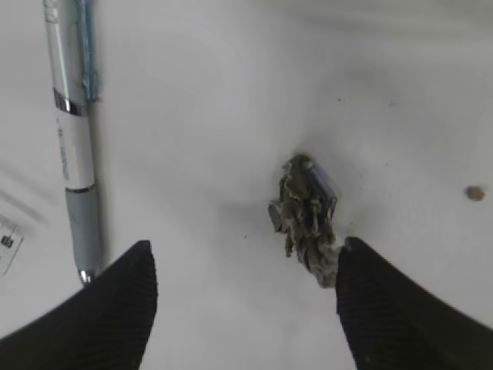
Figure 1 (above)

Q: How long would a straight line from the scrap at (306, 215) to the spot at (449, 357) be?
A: ~8.3 cm.
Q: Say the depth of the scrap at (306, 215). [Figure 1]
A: ~14.3 cm.
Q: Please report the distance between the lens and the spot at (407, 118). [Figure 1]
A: ~14.0 cm.
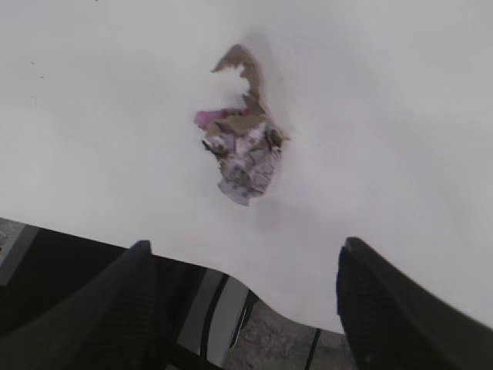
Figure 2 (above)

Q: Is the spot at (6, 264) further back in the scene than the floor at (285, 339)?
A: No.
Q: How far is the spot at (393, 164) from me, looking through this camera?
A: ~20.2 cm.
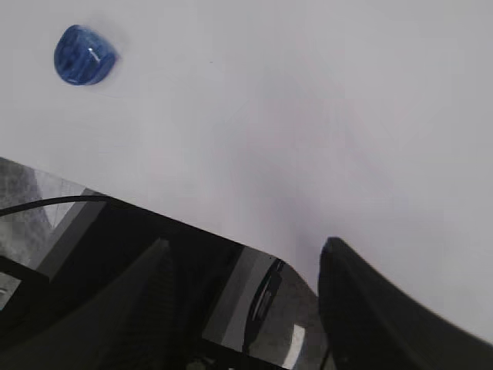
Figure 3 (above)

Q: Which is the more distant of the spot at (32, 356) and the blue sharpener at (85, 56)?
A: The blue sharpener at (85, 56).
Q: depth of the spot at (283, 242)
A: ~31.2 cm.
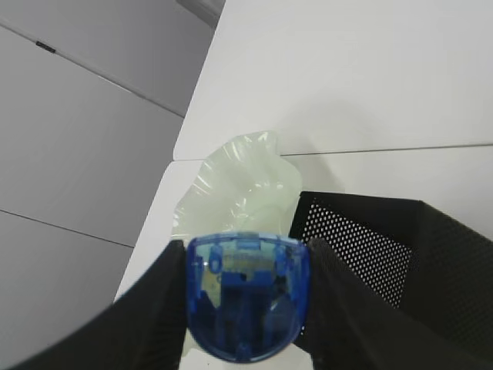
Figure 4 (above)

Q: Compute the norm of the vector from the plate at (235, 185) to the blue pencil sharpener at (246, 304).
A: ~33.1 cm.
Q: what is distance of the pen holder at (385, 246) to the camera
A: ~23.5 cm.
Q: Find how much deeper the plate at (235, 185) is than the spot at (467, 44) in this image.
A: ~15.7 cm.
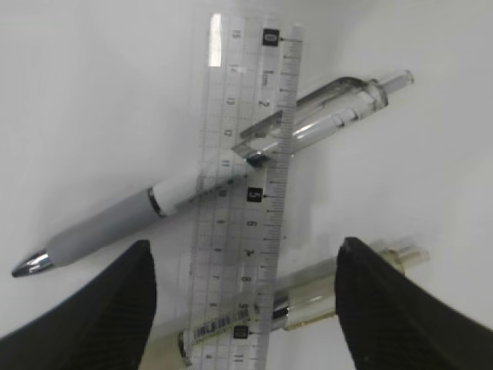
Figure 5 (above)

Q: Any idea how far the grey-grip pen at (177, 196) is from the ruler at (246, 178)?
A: ~2.4 cm.
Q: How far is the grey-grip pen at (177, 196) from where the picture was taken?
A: ~12.6 cm.
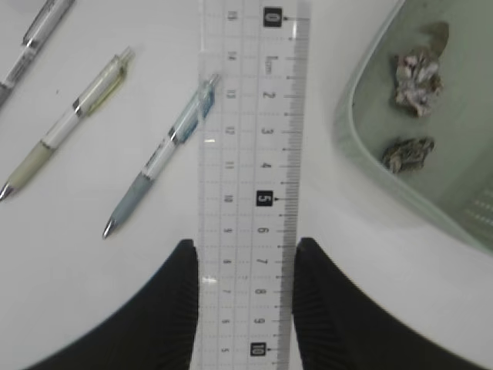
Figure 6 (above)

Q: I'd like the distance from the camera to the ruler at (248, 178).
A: ~11.7 cm.
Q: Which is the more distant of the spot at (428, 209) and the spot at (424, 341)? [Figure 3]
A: The spot at (428, 209).
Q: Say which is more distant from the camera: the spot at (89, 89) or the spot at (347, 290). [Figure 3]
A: The spot at (89, 89).
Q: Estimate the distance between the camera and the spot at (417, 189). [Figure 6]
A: ~29.5 cm.
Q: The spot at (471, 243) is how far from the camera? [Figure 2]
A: ~21.5 cm.
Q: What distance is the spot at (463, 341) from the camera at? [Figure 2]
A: ~6.7 cm.
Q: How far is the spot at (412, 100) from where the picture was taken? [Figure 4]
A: ~30.8 cm.
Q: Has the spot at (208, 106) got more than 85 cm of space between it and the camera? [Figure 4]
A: No.
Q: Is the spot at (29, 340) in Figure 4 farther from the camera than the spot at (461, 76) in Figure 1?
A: Yes.
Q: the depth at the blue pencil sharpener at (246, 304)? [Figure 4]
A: ~10.9 cm.
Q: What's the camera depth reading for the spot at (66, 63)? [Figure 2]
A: ~20.0 cm.
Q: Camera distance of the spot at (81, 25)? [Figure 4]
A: ~103.8 cm.
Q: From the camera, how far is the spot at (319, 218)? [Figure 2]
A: ~21.9 cm.
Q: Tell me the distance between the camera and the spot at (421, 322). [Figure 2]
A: ~7.4 cm.
